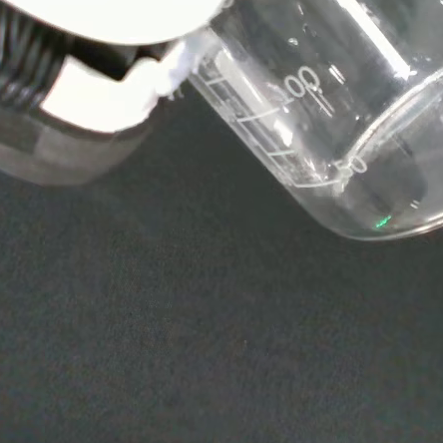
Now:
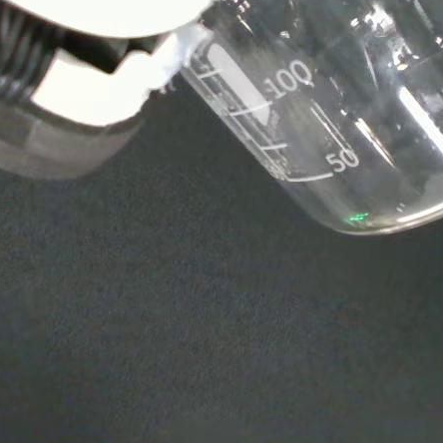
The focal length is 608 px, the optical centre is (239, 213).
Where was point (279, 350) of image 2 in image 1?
out of view
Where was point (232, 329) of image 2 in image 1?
[296, 416]
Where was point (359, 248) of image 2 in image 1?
[437, 325]
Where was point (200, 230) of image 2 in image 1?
[255, 302]
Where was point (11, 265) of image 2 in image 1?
[60, 338]
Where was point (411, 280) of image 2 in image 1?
out of view
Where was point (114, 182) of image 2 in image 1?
[164, 250]
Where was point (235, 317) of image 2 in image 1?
[299, 402]
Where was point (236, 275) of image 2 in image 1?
[298, 353]
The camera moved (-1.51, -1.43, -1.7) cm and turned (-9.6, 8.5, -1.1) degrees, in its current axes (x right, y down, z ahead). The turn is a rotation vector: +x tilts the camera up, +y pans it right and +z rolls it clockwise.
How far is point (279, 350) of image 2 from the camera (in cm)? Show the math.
Same point in image 1: out of view, so can't triangulate
Estimated depth ≈ 32.8 cm
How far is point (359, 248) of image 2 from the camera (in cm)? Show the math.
Same point in image 1: (437, 325)
Lens distortion: small
With the camera's turn undone = (437, 325) rotated by (9.6, -8.5, 1.1) degrees = (338, 222)
Disparity in y = 222 - 248 = -26 px
Pixels from centre = 222 - 213 = 9 px
Depth = (focal length × move down - pixels from centre × move ahead) / disparity = (608 × (-1.43) - 9 × (-1.7)) / (-26) = (-869.44 - (-15.3)) / (-26) = -854.14 / (-26) = 32.9 cm
